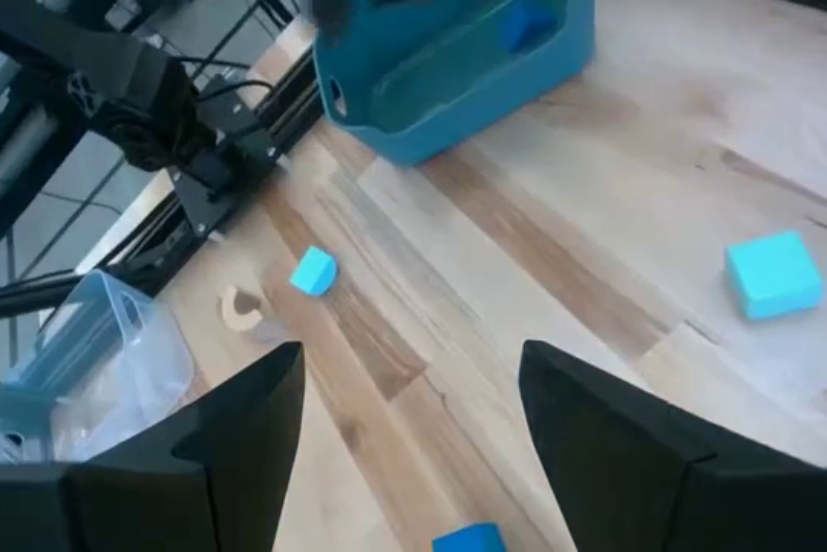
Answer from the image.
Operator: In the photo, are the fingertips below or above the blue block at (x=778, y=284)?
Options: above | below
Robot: below
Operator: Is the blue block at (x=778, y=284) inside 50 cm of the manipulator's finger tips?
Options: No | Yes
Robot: Yes
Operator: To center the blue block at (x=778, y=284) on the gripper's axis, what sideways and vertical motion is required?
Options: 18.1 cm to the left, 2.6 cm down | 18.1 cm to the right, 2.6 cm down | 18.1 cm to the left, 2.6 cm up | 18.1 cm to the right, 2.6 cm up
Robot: 18.1 cm to the right, 2.6 cm down
